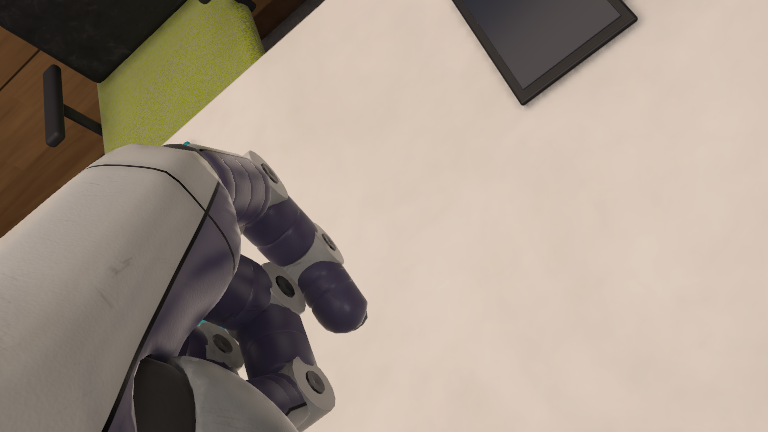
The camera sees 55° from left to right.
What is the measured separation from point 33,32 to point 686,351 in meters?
1.725

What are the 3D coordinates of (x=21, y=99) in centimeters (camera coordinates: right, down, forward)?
(-121.8, -39.1, 246.6)

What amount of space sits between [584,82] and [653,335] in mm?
305

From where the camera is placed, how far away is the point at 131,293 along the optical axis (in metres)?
0.100

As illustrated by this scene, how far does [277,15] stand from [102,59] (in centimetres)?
75.6

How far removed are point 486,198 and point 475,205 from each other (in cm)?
1.5

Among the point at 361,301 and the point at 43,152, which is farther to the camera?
the point at 43,152

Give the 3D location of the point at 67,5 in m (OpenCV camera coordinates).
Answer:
(-0.774, -0.515, 1.795)

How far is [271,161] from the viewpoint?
3.630ft

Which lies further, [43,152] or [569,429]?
[43,152]

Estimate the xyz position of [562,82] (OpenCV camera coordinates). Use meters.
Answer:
(0.208, -0.155, 0.854)

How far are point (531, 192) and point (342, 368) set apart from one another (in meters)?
0.305

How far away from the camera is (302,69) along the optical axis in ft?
3.771

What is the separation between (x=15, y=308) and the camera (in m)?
0.088

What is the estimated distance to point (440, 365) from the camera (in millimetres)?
804

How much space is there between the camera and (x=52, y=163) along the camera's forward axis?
2.702 metres

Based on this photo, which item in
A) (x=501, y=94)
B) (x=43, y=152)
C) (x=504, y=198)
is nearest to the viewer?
(x=504, y=198)

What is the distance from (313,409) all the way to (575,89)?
74.1cm

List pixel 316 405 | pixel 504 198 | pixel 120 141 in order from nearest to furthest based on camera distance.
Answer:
pixel 316 405, pixel 504 198, pixel 120 141

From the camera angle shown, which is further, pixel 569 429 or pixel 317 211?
pixel 317 211

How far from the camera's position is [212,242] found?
123mm

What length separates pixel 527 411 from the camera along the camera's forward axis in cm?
72.7

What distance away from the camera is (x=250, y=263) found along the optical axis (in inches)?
7.04
